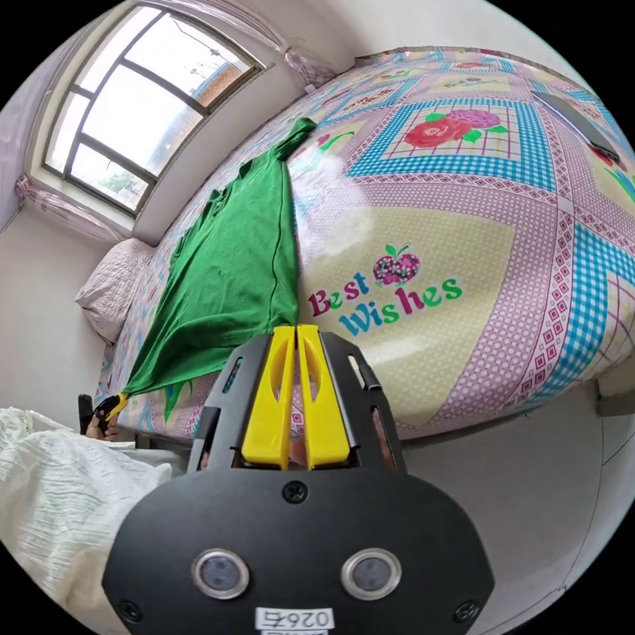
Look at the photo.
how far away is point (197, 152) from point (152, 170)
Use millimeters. ~757 millimeters
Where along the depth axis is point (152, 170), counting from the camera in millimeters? ~1662 millimeters
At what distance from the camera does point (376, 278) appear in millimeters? ~203 millimeters
